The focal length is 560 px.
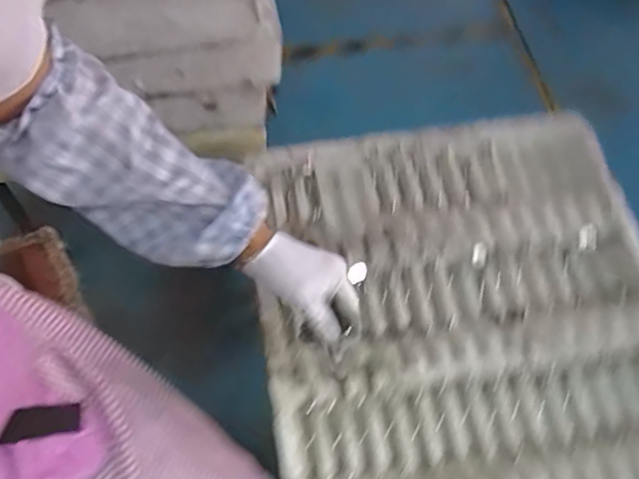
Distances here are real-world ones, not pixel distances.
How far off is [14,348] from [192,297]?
3.315 ft

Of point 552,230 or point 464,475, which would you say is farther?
point 552,230

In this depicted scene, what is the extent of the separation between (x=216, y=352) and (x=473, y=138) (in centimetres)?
76.0

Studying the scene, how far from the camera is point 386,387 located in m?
0.705

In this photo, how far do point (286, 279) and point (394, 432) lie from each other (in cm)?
31.8

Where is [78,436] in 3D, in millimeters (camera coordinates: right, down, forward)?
(-195, 160, 445)

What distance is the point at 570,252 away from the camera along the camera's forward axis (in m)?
0.828

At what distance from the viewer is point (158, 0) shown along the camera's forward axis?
0.577 meters

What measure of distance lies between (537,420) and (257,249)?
18.15 inches

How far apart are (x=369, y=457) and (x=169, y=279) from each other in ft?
2.549

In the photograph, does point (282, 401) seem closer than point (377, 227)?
Yes

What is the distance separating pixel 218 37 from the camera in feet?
2.137

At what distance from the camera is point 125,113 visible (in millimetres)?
468

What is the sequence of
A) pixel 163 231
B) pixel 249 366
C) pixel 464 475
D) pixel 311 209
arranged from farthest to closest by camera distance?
pixel 249 366 > pixel 311 209 > pixel 464 475 > pixel 163 231

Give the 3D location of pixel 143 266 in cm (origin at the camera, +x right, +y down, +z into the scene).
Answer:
(-41.3, 6.4, 130.5)

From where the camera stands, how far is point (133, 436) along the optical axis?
1.548 feet

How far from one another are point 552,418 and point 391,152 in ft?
1.438

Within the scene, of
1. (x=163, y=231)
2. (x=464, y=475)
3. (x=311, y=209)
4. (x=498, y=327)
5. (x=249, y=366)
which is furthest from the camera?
(x=249, y=366)

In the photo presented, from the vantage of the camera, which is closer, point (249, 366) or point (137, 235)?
point (137, 235)

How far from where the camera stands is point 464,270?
2.573 feet

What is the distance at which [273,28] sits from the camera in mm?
706

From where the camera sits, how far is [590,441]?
70.6 centimetres

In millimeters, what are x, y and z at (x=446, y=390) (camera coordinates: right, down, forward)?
(160, 192, 706)
